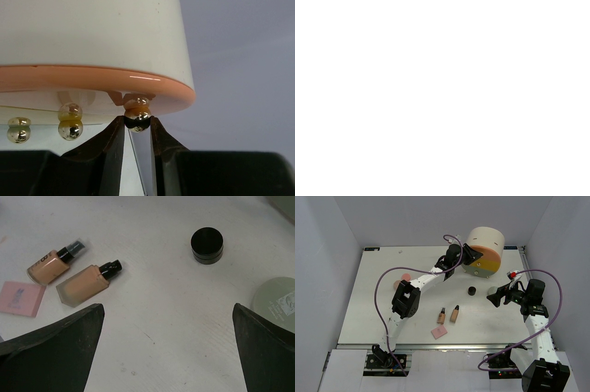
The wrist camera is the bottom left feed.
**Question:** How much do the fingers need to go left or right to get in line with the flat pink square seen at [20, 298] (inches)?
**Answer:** 9.8 inches left

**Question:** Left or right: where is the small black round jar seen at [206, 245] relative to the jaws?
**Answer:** right

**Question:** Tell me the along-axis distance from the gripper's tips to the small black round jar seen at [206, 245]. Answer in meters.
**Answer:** approx. 0.164 meters

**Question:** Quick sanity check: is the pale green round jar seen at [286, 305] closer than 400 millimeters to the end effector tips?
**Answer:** yes

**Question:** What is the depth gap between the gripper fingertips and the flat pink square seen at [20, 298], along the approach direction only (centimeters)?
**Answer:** approx. 13.5 centimeters

